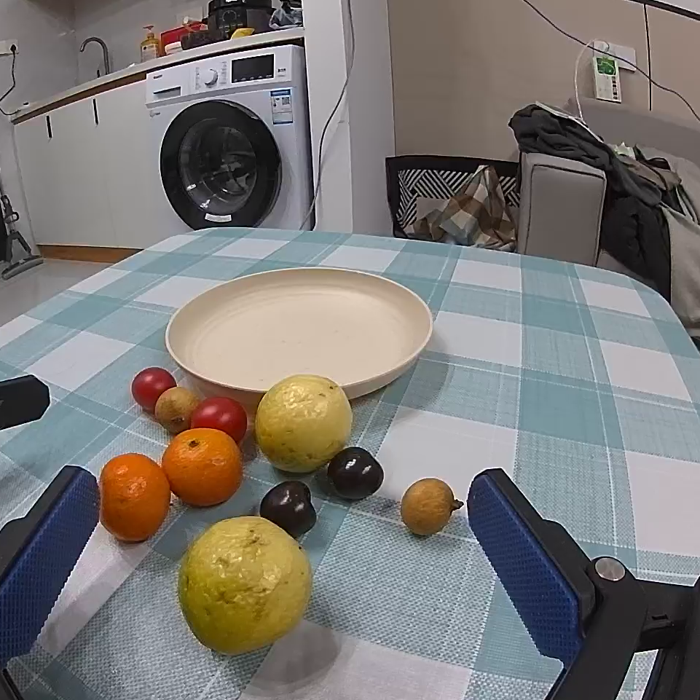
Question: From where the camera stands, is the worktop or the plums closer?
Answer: The plums

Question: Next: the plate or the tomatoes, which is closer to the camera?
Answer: The tomatoes

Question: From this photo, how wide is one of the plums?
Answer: 0.029 meters

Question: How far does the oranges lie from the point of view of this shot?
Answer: 0.207 meters

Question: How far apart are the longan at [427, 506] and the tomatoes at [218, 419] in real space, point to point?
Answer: 0.122 meters

